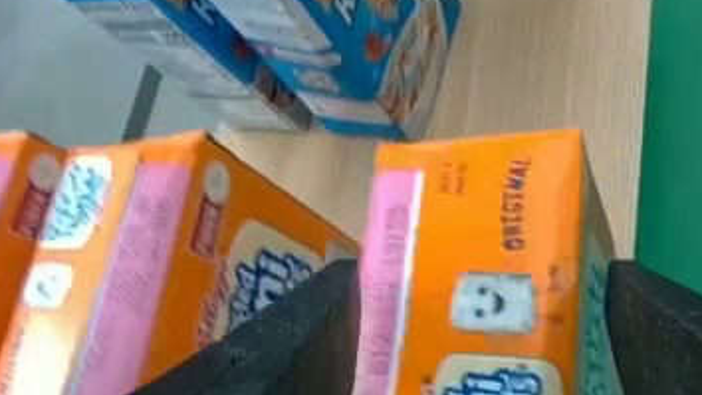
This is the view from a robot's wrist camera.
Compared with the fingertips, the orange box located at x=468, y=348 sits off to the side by 0.3 cm to the left.
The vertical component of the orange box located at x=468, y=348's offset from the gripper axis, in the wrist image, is 0.8 cm down.
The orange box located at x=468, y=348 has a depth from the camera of 10.6 cm.
